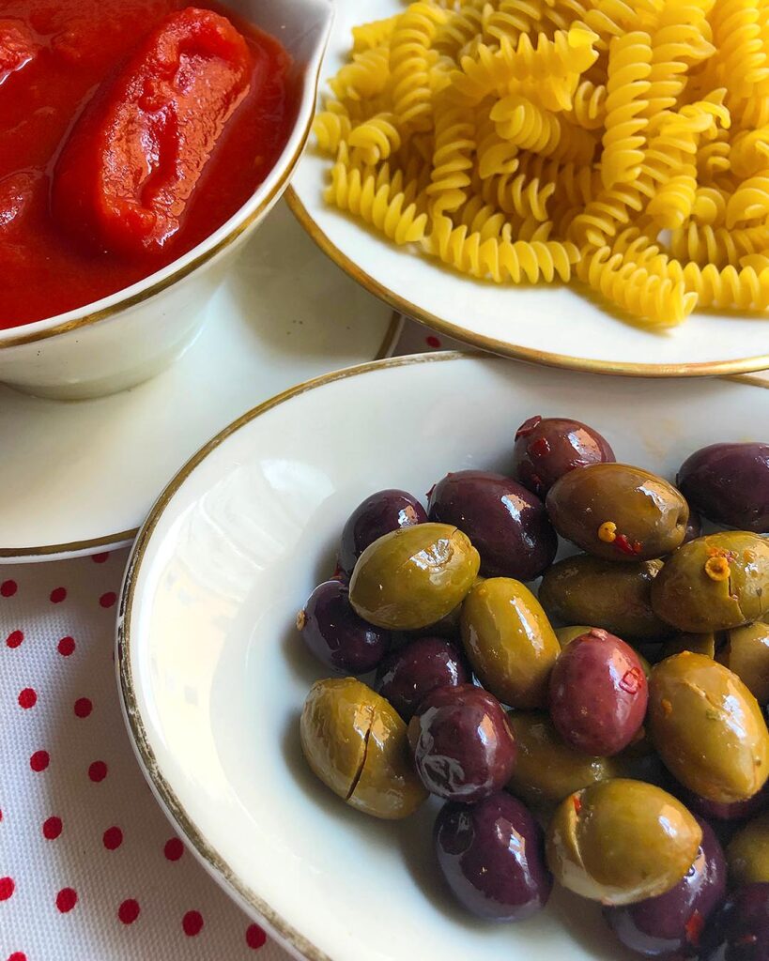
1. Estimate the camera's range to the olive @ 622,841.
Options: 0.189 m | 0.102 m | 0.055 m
0.189 m
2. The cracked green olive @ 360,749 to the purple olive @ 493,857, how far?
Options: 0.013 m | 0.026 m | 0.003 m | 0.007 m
0.026 m
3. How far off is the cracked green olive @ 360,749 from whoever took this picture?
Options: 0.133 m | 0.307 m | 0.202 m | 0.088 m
0.202 m
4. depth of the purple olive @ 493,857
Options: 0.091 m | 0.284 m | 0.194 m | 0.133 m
0.194 m
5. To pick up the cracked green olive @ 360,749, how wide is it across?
0.016 m
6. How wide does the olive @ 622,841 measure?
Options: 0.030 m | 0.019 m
0.019 m
